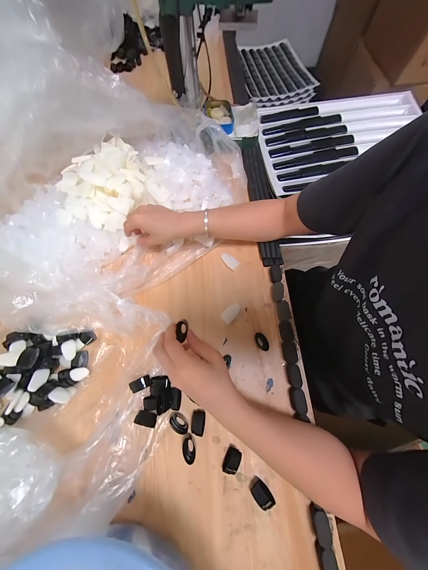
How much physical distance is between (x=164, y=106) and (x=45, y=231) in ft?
1.207

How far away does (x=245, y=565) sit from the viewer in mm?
252

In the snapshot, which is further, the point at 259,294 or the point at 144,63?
the point at 144,63

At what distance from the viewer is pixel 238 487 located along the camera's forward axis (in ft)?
0.918

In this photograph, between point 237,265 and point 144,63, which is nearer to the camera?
point 237,265

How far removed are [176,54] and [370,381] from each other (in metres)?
0.701

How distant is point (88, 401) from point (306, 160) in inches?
29.81

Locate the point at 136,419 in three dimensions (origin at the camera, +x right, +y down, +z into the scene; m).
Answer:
(-0.124, 0.215, 0.293)

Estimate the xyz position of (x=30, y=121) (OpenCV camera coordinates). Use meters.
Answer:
(-0.355, -0.317, 0.354)

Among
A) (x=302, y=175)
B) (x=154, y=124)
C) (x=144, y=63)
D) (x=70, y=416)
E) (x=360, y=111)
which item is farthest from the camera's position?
(x=144, y=63)

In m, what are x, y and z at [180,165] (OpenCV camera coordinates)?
(-0.081, -0.291, 0.444)

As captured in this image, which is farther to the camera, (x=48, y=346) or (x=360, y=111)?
(x=360, y=111)

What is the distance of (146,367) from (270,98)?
133.9cm

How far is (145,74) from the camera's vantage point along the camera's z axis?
67.0 cm

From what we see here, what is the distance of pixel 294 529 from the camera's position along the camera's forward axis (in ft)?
0.865

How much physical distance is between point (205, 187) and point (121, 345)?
394mm

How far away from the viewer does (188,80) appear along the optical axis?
395 millimetres

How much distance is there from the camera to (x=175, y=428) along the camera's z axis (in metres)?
0.294

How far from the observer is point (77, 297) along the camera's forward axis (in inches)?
13.04

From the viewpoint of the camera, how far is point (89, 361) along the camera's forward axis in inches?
13.34

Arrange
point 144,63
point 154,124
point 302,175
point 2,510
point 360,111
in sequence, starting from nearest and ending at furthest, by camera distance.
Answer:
point 2,510 → point 154,124 → point 302,175 → point 360,111 → point 144,63

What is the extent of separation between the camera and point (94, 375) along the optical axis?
32.8cm

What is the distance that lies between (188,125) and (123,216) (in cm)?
26.8
